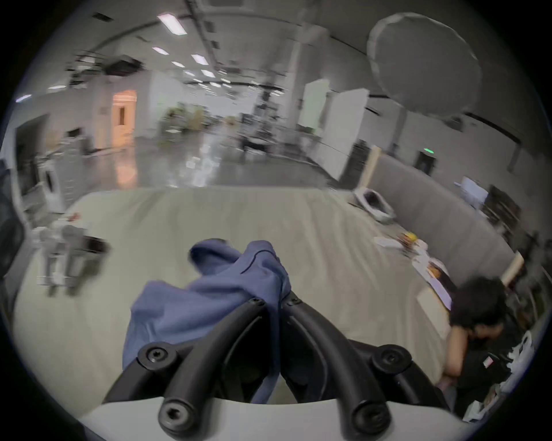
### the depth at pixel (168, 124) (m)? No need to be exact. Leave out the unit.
4.5

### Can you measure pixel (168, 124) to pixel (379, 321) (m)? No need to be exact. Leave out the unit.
7.1

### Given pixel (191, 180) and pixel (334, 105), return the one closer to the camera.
pixel (191, 180)

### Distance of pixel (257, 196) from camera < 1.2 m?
yep

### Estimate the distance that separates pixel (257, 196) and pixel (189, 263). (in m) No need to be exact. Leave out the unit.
0.5

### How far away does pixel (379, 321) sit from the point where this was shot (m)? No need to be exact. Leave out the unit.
0.3

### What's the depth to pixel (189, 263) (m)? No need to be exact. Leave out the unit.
0.4

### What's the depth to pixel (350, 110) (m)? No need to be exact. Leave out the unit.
2.2

